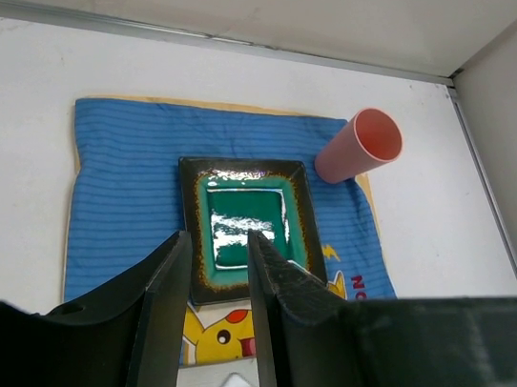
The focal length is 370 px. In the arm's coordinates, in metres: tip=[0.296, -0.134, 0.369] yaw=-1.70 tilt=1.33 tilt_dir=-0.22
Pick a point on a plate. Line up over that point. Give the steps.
Plate: at (248, 225)
Going straight down, the gripper lands at: (135, 324)
Error right in the picture ≈ 0.149 m
Error up in the picture ≈ 0.141 m
Picture right, in the arm's axes = (cos(yaw), sin(yaw)) = (cos(-1.70), sin(-1.70)) = (-0.129, -0.992)
Picture up, in the arm's axes = (-sin(yaw), cos(yaw)) = (0.992, -0.129)
Move = error right * picture right + error up * picture up = 0.149 * (-0.129, -0.992) + 0.141 * (0.992, -0.129) = (0.121, -0.166) m
New position = tip + move = (0.296, -0.134) + (0.121, -0.166) = (0.417, -0.300) m
Length of the move = sqrt(0.121^2 + (-0.166)^2) = 0.205 m
Lined up already (within 0.02 m)? 0.205 >= 0.02, so no
